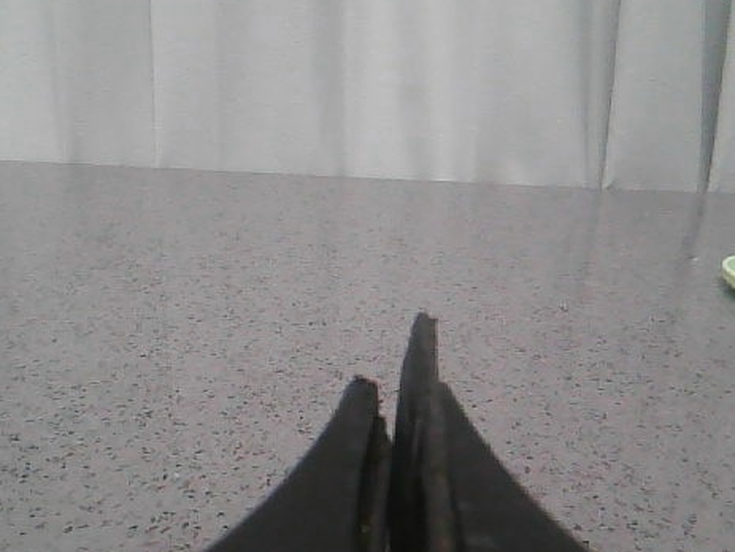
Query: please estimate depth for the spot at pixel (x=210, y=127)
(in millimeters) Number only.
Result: 765
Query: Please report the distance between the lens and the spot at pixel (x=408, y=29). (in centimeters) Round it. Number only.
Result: 73
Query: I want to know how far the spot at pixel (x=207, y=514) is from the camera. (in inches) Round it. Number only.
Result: 11
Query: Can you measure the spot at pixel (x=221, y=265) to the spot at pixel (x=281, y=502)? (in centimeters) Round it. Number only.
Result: 44
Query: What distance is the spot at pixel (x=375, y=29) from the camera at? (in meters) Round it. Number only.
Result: 0.73
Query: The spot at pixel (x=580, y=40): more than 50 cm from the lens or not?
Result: yes
